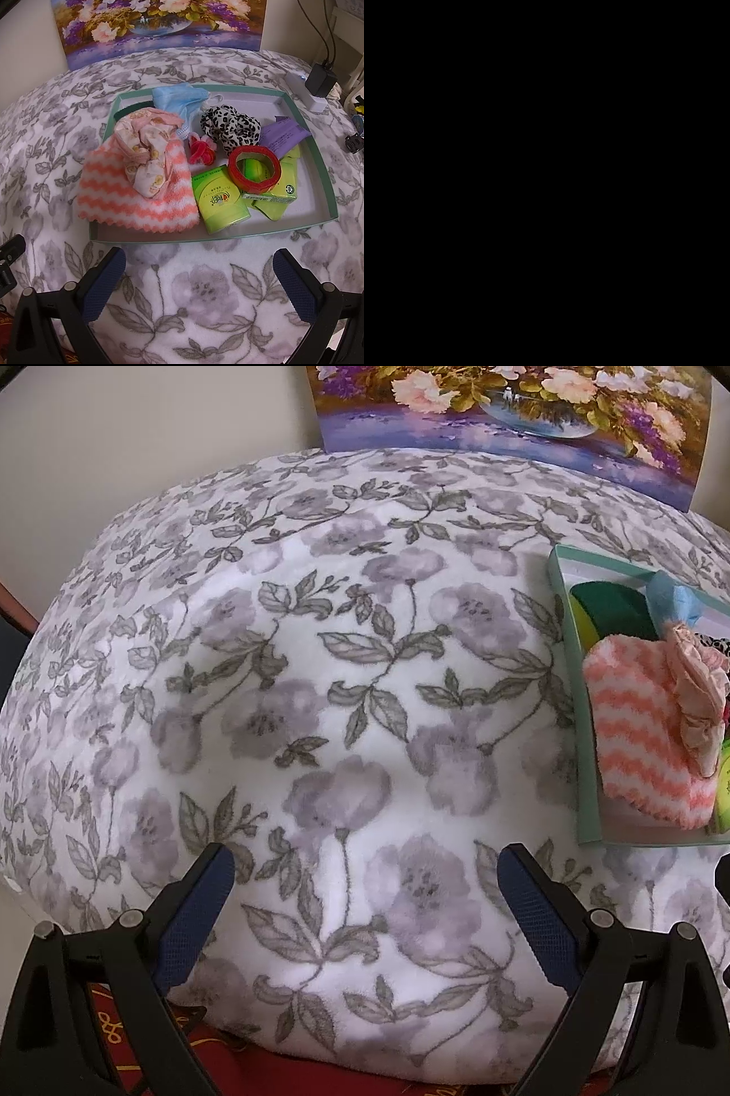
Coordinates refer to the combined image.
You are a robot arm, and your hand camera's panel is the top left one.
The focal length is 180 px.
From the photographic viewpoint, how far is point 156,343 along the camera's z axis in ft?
0.42

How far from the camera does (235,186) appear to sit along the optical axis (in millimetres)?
176

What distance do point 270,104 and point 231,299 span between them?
304mm

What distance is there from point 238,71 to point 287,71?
11.7cm

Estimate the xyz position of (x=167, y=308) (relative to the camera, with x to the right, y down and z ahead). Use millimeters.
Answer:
(-18, 130, 149)

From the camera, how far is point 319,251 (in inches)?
6.22

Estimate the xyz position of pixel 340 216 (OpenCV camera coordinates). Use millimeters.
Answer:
(225, 44, 174)

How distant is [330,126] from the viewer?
24.7cm

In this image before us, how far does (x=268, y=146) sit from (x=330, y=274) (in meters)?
0.18

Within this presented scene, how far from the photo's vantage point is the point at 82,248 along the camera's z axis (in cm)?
18.3

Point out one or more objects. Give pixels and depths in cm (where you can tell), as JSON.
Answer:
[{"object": "blue face mask", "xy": [180, 100], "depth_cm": 19.8}, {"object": "red band", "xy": [255, 169]}, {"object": "green-rimmed tray", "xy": [325, 172], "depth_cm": 17.7}, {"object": "red scrunchie", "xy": [201, 150], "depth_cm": 18.7}, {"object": "coral-and-white zigzag cloth", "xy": [134, 194], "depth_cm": 16.0}, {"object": "leopard scrunchie", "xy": [230, 127], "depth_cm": 17.8}]

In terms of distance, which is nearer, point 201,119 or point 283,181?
point 283,181

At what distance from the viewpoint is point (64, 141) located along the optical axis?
263 mm

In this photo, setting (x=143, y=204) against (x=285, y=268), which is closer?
(x=285, y=268)

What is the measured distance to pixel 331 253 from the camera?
154 mm

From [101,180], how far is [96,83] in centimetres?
29.1

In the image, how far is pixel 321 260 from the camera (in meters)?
0.15

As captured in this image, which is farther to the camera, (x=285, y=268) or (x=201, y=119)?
(x=201, y=119)
